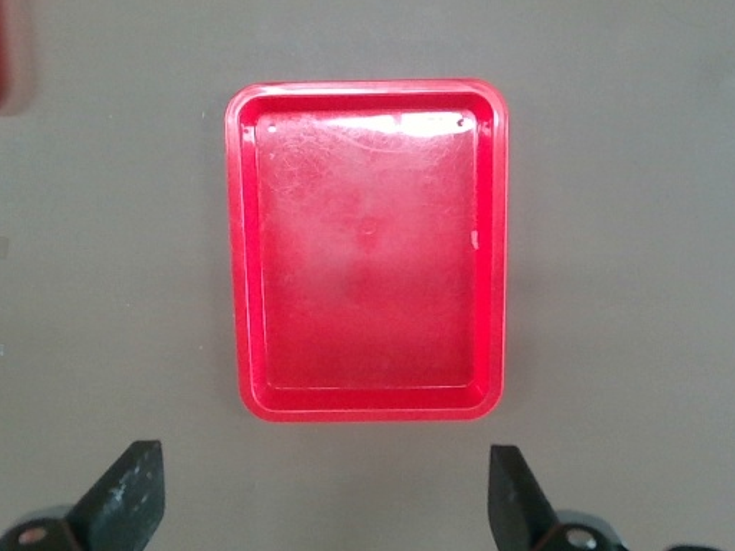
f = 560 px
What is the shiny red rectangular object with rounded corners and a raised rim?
It is a shallow tray that looks like plastic.
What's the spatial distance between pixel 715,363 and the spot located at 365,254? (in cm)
It comes to 38.4 centimeters.
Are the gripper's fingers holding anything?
No, the gripper's fingers are open and holding nothing.
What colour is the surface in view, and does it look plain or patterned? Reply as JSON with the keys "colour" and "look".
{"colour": "grey", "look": "plain"}
